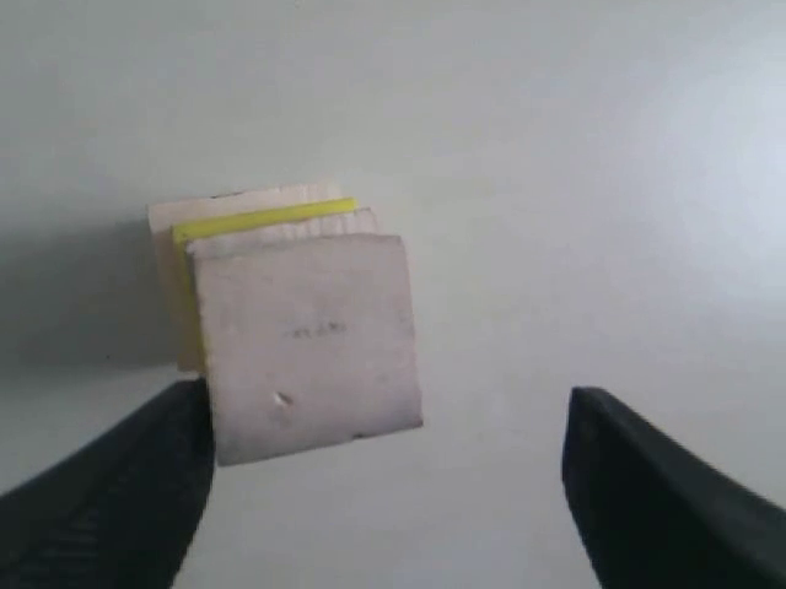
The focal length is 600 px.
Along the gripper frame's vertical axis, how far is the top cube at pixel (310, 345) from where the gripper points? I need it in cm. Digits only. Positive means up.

+1.9

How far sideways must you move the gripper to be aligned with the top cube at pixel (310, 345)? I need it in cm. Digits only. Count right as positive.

-1.7

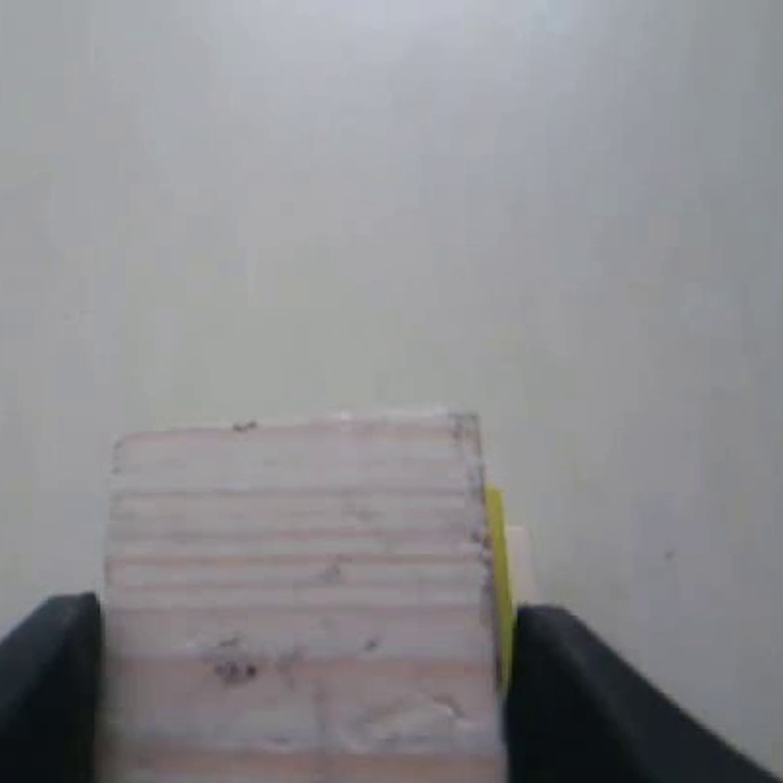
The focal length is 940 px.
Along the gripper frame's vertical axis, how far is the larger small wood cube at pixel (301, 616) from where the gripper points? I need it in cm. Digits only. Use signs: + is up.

+0.9

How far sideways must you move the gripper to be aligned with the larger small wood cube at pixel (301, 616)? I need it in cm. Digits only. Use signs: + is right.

-0.2

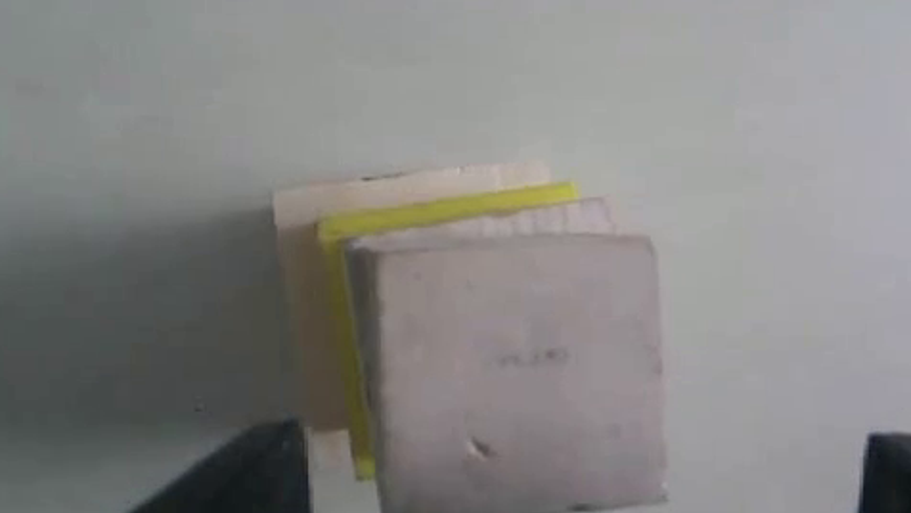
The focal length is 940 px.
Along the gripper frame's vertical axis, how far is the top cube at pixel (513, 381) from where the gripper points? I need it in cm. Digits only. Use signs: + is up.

+0.9

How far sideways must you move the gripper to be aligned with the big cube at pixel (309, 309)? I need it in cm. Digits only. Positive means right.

-7.9

